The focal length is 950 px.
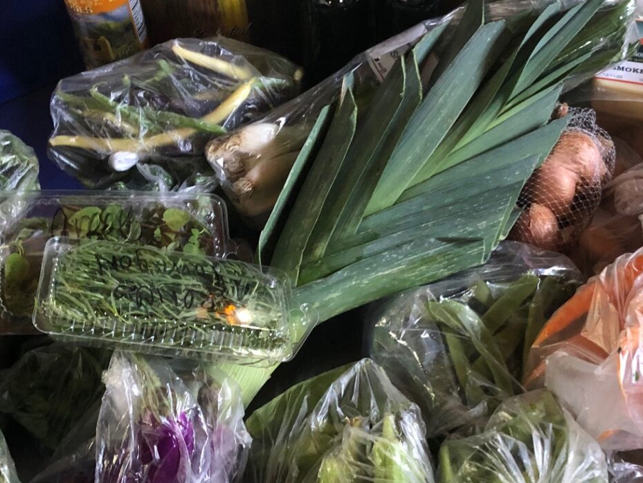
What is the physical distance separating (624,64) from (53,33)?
64cm

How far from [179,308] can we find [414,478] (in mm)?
219

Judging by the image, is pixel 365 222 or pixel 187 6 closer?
pixel 365 222

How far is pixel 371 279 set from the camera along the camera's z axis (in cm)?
85

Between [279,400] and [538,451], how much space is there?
0.75ft

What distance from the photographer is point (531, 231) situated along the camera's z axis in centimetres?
92

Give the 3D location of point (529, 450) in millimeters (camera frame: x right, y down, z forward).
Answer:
(156, 157, 711)

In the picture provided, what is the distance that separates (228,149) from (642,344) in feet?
1.31

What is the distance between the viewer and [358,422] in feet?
2.41

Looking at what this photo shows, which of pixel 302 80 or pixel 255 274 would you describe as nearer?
pixel 255 274

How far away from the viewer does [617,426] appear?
0.74 meters

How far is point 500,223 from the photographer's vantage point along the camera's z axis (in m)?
0.86

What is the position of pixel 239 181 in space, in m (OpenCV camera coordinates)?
(-0.07, -0.06, 0.88)

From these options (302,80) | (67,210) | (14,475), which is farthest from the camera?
(302,80)

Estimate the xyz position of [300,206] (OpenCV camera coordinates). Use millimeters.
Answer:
(-18, -30, 827)

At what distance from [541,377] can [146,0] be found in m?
0.60

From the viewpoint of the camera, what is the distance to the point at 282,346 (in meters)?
0.78

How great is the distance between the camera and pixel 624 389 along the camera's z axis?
0.72 metres

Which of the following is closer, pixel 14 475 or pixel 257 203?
pixel 14 475

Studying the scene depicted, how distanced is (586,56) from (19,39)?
0.61 m

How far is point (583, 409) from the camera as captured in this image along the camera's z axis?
741mm

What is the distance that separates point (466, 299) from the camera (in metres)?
0.86

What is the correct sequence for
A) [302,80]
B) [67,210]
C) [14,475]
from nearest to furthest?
1. [14,475]
2. [67,210]
3. [302,80]
